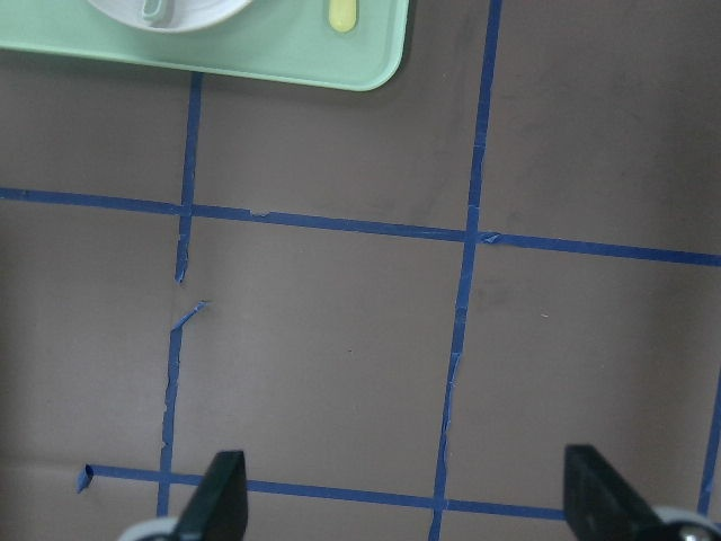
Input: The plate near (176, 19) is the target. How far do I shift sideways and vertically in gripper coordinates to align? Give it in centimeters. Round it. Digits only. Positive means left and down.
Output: (17, -24)
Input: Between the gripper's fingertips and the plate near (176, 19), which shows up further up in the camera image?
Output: the plate near (176, 19)
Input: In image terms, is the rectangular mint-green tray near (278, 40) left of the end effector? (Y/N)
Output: Y
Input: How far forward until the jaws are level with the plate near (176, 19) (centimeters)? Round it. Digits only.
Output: 29
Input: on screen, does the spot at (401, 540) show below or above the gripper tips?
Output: below
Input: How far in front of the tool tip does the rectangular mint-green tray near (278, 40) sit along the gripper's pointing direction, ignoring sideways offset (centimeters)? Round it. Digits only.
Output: 30
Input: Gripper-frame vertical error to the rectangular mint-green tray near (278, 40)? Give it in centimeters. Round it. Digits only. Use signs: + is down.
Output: -22
